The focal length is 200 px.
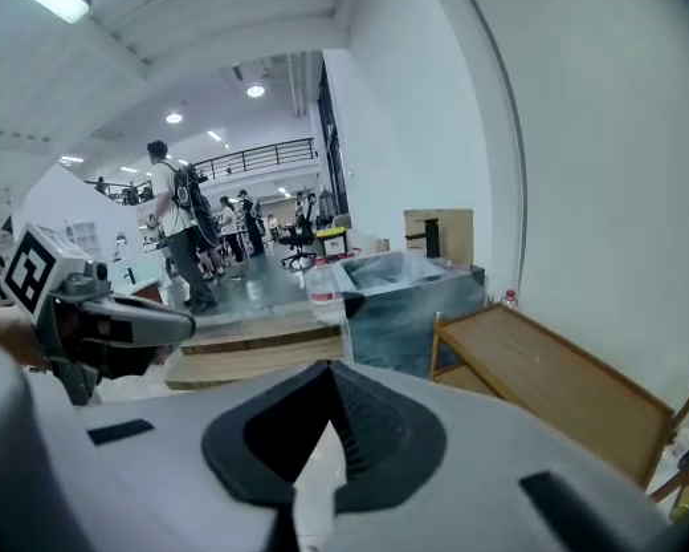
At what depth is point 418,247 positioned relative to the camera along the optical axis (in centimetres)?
114.5

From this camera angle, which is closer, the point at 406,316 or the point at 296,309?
the point at 406,316

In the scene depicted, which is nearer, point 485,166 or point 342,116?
point 485,166

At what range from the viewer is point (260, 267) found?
3393 mm

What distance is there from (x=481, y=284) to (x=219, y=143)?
692.5 centimetres

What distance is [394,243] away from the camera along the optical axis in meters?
1.561

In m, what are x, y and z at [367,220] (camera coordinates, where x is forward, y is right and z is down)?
(2.145, 0.261, -0.605)

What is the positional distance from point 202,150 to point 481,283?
714.4cm

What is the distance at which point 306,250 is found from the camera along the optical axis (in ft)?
11.361

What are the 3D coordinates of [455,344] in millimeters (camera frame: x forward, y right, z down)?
(533, 321, 200)

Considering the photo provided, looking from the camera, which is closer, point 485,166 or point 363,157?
point 485,166

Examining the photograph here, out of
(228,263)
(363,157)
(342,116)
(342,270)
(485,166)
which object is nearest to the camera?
(485,166)

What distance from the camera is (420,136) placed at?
0.865 m

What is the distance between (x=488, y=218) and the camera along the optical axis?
614mm

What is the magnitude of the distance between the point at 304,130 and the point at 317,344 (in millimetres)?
5846

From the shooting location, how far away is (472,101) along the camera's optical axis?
1.594 feet

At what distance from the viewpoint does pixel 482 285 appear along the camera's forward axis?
2.185ft

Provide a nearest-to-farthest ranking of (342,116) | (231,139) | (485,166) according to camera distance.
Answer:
(485,166) → (342,116) → (231,139)

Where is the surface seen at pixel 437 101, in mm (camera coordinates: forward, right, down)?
(651, 424, -748)

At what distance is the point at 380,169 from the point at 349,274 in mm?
988

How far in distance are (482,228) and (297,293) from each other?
1.795 metres

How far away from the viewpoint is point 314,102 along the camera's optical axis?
438.2 cm

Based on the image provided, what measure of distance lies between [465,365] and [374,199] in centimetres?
156.0
